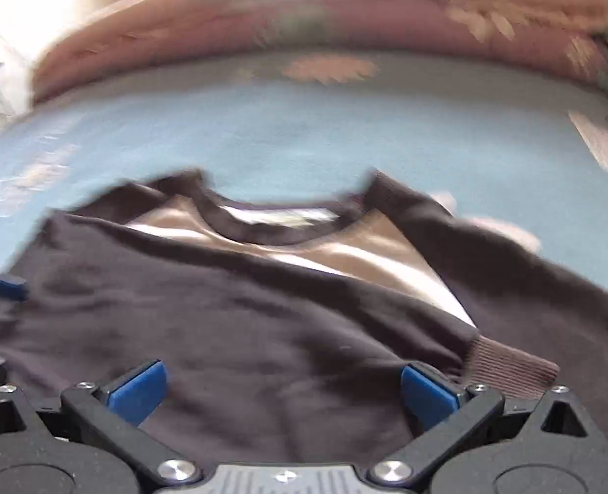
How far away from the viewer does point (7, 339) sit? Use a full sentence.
From the lens, point (7, 339) is about 20.4 cm away.
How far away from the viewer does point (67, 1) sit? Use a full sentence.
From the lens, point (67, 1) is about 135.9 cm away.
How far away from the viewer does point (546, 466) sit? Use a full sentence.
From the lens, point (546, 466) is about 4.9 cm away.
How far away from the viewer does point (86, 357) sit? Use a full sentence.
From the lens, point (86, 357) is about 19.7 cm away.
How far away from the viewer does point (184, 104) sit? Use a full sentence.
From the lens, point (184, 104) is about 51.3 cm away.
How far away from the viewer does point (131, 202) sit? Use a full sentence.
From the lens, point (131, 202) is about 30.8 cm away.
